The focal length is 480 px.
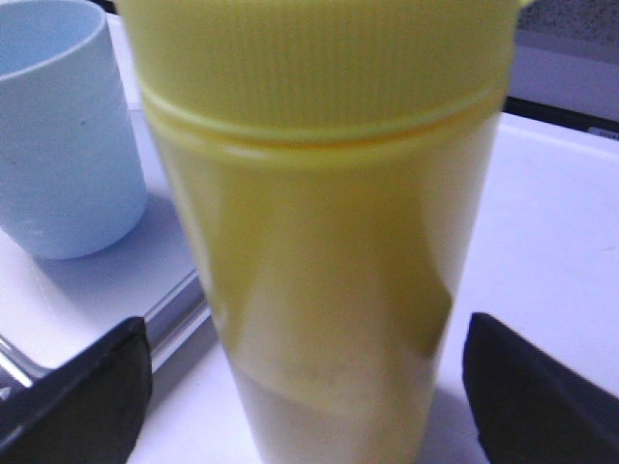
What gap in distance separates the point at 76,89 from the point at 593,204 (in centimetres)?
25.4

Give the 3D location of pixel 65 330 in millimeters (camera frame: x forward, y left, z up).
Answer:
(179, 90, -41)

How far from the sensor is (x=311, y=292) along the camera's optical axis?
0.08 m

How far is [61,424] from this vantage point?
0.250ft

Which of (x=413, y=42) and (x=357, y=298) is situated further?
(x=357, y=298)

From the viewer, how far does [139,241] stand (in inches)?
8.18

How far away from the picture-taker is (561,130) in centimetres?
31.2

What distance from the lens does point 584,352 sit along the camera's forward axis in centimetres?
19.6

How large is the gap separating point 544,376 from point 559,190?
8.45 inches

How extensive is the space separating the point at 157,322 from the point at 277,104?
0.14 metres

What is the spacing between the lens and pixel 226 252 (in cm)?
8.4

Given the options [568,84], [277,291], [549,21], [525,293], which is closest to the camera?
[277,291]

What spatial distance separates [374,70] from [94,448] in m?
0.08

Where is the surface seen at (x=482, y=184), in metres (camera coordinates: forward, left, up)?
(0.100, -0.037, 0.008)

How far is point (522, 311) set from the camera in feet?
0.70

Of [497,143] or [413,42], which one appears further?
[497,143]

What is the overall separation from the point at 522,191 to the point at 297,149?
0.787 ft

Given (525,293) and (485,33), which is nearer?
(485,33)

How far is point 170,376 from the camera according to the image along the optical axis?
19.9cm

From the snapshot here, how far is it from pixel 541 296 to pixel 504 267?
2.1 cm

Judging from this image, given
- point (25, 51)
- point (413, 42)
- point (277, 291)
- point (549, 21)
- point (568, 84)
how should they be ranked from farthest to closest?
point (568, 84) → point (549, 21) → point (25, 51) → point (277, 291) → point (413, 42)

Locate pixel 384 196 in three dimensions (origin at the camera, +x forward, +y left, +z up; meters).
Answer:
(0.073, -0.012, 0.004)

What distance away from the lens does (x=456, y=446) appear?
17.2cm
